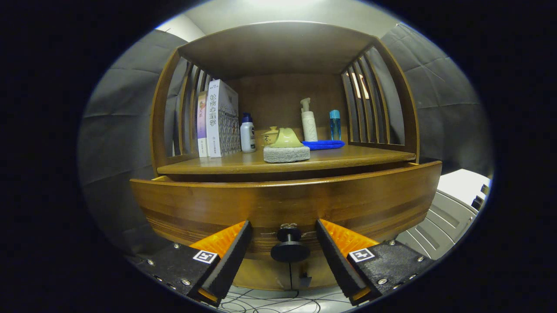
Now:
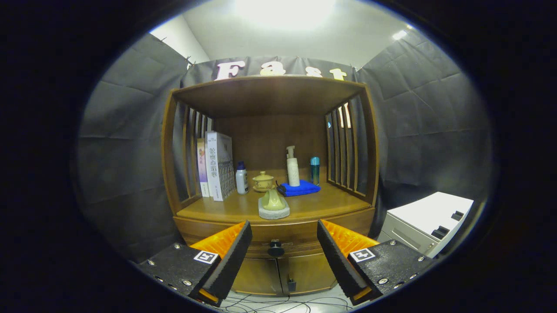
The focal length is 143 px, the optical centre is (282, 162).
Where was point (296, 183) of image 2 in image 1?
[314, 139]
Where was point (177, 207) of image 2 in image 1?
[161, 162]
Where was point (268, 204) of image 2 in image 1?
[278, 140]
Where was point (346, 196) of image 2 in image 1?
[378, 150]
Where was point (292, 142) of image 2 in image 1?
[307, 97]
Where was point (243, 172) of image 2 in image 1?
[248, 125]
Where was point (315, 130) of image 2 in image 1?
[331, 88]
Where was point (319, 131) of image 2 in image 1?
[336, 91]
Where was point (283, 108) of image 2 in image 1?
[295, 62]
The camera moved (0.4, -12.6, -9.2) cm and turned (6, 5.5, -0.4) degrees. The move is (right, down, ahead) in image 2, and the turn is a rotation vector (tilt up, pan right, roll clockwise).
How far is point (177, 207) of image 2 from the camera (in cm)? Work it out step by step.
In image 1: (161, 162)
Lens distortion: too large to triangulate
Depth ≈ 29.3 cm
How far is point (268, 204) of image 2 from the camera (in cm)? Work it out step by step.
In image 1: (278, 140)
Lens distortion: too large to triangulate
Depth ≈ 31.5 cm
